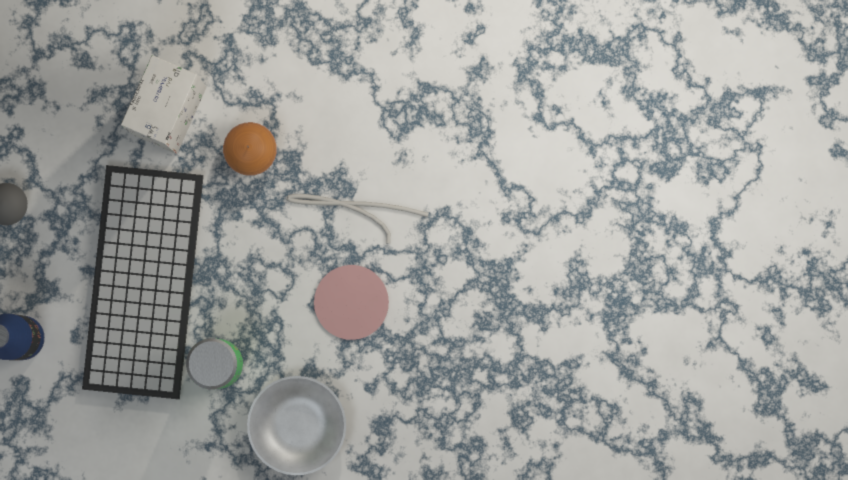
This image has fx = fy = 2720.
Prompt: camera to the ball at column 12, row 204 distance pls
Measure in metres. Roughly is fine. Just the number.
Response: 3.6

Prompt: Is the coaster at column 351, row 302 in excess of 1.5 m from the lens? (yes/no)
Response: yes

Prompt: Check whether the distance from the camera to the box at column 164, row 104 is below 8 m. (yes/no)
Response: yes

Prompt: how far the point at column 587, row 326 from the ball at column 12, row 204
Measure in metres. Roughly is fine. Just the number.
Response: 0.8

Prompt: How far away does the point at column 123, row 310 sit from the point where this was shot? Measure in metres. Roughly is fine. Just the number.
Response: 3.6

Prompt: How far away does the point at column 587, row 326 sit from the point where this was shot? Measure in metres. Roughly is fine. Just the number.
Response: 3.6

